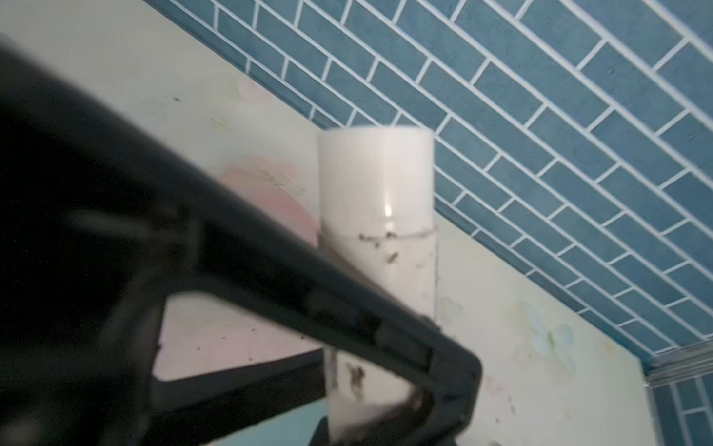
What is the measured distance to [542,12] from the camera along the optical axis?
37.3 centimetres

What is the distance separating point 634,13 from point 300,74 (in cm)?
42.7

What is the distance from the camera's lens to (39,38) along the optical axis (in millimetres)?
423

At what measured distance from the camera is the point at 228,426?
0.255 feet

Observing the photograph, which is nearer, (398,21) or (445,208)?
(398,21)

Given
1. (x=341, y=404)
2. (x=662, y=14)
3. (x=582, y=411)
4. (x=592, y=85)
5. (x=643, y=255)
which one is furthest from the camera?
(x=643, y=255)

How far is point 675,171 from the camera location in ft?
1.305

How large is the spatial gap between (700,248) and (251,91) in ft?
2.253

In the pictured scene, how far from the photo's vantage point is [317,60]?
0.516m

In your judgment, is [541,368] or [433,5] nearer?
[433,5]

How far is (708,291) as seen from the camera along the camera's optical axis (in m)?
0.461

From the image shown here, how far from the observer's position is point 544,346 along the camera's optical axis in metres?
0.476

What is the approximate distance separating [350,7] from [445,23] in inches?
5.07

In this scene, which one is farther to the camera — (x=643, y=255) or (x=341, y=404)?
(x=643, y=255)

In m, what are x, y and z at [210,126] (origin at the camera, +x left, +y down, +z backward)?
(0.189, -0.115, -0.452)

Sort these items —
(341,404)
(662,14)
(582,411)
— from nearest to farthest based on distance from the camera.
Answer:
1. (341,404)
2. (662,14)
3. (582,411)

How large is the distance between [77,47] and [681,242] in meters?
0.833

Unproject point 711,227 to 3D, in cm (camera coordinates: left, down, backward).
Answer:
(-47.8, 0.4, -41.4)

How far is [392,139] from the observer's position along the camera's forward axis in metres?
0.065

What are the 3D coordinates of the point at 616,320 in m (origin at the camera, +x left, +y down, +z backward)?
(-0.471, 0.165, -0.557)

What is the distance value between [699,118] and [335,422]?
51.8cm

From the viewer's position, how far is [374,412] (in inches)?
2.41

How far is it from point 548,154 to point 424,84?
0.197 m
